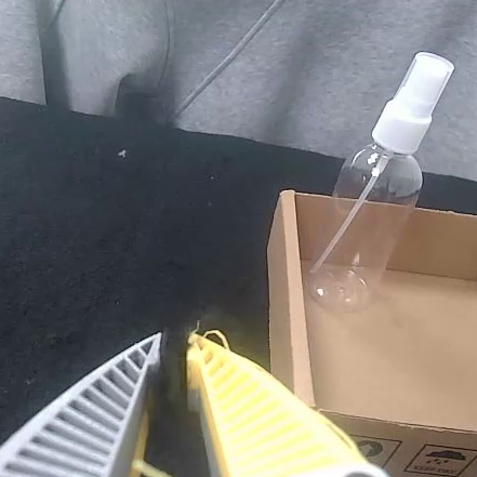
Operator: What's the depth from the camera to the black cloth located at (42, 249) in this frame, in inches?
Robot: 12.8
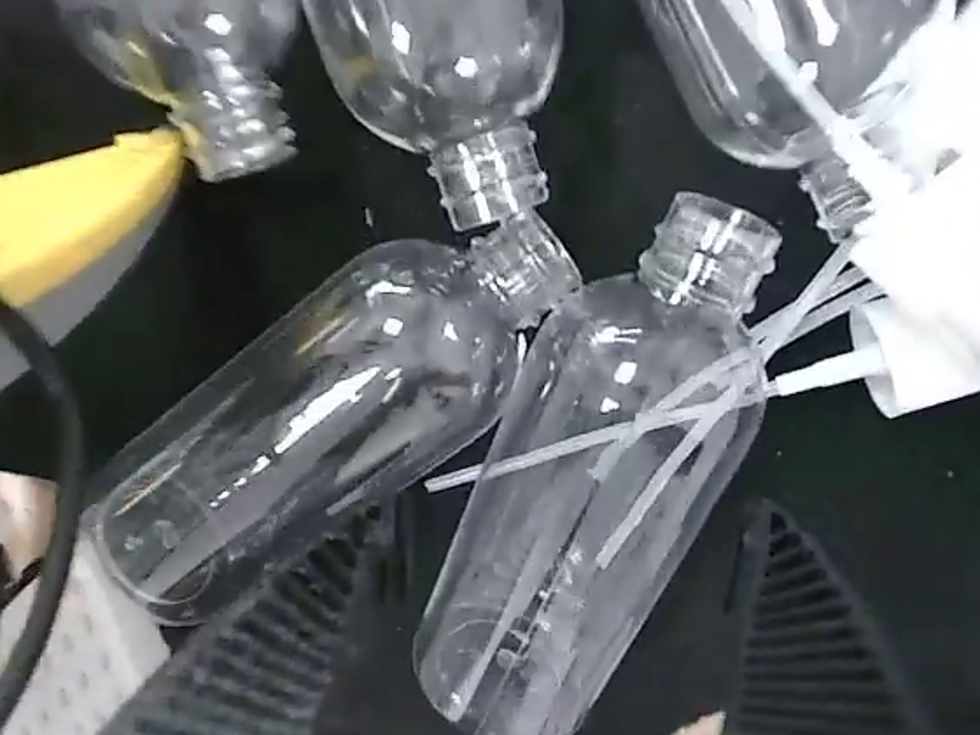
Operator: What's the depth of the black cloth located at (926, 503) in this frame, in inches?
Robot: 6.6
